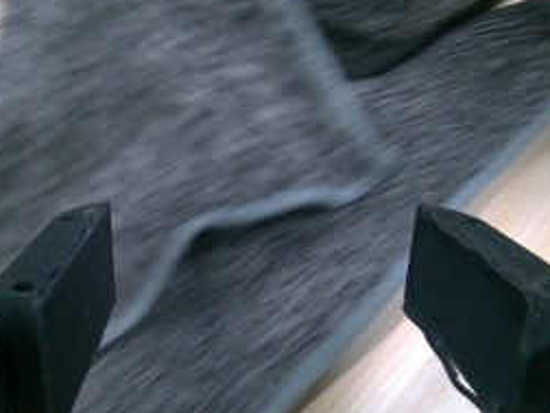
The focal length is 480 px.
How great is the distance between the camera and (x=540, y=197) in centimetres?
16.2

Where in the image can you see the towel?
(195, 90)

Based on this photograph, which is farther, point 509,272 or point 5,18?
point 5,18

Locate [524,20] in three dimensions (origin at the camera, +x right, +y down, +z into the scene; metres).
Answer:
(0.097, -0.073, 0.197)

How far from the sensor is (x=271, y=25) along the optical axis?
196mm

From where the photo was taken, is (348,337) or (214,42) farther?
(214,42)

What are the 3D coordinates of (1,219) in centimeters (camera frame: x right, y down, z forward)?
(-9.2, 0.4, 14.9)

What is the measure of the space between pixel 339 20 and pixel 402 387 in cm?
14.0

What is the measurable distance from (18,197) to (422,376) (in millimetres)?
137

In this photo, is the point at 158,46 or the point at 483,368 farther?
the point at 158,46

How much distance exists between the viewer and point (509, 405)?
2.93 inches

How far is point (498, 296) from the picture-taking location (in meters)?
0.08

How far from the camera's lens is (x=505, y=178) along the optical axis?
0.17 meters

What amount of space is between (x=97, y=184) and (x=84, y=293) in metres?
0.09

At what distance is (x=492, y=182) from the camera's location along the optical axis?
0.539 ft

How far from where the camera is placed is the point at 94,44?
6.98 inches

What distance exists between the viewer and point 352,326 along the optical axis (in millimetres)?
137

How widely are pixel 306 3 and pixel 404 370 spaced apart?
5.75 inches
